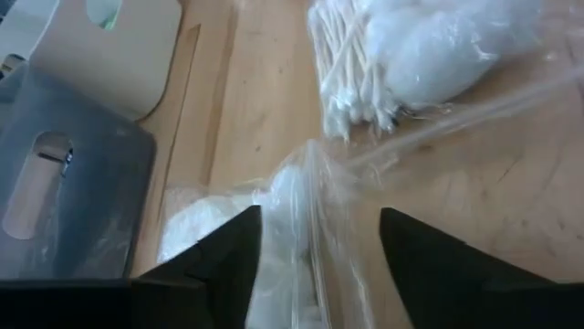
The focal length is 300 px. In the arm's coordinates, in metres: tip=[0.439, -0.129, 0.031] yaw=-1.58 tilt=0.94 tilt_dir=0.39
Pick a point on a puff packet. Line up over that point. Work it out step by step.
Puff packet: pixel (297, 215)
Going straight down, the gripper lands at: (337, 229)
Gap right in the picture: about -0.014 m
Gap up in the picture: about 0.006 m
Picture right, in the arm's axes = (cos(yaw), sin(yaw)) = (cos(-1.58), sin(-1.58)) = (-0.009, -1.000)
Picture up, in the arm's axes = (-sin(yaw), cos(yaw)) = (1.000, -0.009)
Move = gap right * picture right + gap up * picture up = -0.014 * (-0.009, -1.000) + 0.006 * (1.000, -0.009) = (0.006, 0.014) m
Goal = tip + move = (0.439, -0.129) + (0.006, 0.014) = (0.445, -0.115) m
Length of the move = sqrt(0.006^2 + 0.014^2) = 0.015 m
Lined up before the move (within 0.02 m)? 0.015 < 0.02, so yes
